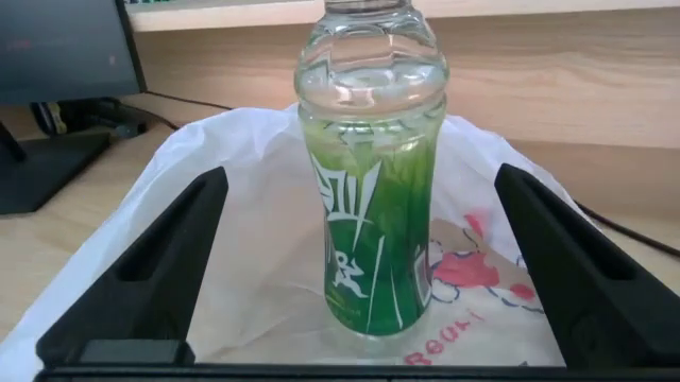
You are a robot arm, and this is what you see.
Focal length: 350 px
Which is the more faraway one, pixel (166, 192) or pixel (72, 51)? pixel (72, 51)
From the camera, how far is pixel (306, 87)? 5.1 in
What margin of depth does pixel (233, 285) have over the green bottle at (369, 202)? 3.0 in
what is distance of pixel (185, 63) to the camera 19.3 in
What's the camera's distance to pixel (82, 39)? 14.1 in
